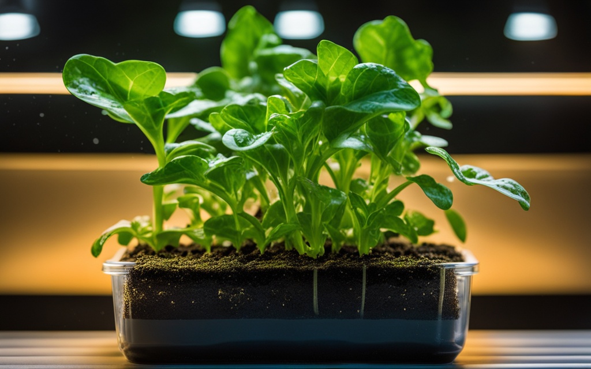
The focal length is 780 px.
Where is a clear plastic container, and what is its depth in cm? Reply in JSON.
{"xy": [298, 327], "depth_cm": 36.7}
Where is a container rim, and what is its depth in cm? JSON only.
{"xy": [457, 265], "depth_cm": 37.2}
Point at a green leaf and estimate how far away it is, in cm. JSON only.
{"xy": [484, 179], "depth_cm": 37.3}
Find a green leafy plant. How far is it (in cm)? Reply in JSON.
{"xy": [287, 141], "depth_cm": 35.6}
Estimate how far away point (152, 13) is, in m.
0.474
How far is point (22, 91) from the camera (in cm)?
43.7
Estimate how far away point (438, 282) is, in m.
0.368
